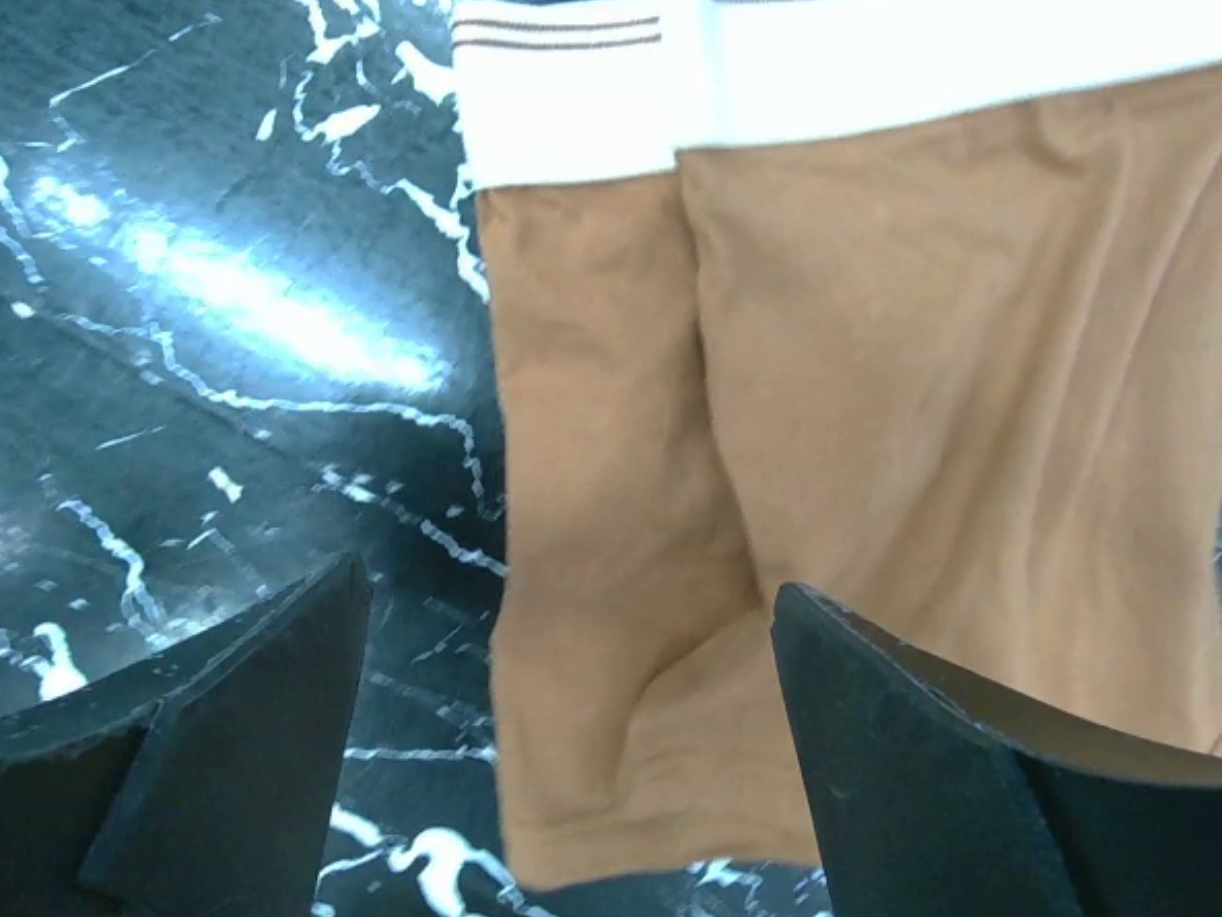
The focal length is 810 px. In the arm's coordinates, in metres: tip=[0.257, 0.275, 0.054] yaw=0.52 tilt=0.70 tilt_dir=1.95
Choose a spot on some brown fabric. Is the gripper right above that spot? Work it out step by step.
Brown fabric: at (963, 312)
Spot straight below the gripper: (544, 554)
Gap right in the picture ~ 0.090 m
Gap up in the picture ~ 0.053 m
Picture right, in the arm's axes = (cos(yaw), sin(yaw)) = (cos(0.52), sin(0.52)) = (0.868, 0.497)
Picture up, in the arm's axes = (-sin(yaw), cos(yaw)) = (-0.497, 0.868)
Move = gap right * picture right + gap up * picture up = 0.090 * (0.868, 0.497) + 0.053 * (-0.497, 0.868) = (0.052, 0.091) m
Goal = tip + move = (0.257, 0.275) + (0.052, 0.091) = (0.309, 0.366) m
Length of the move = sqrt(0.052**2 + 0.091**2) = 0.105 m
Lined up (within 0.02 m)? 0.105 >= 0.02, so no
